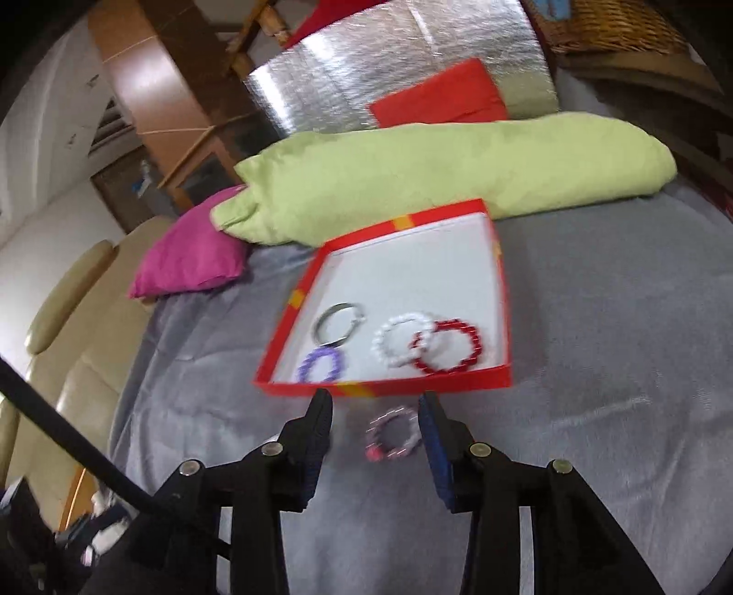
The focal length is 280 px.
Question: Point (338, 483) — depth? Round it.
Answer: 20 cm

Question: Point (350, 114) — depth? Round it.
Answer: 79 cm

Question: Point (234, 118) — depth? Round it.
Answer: 74 cm

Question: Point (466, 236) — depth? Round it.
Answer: 33 cm

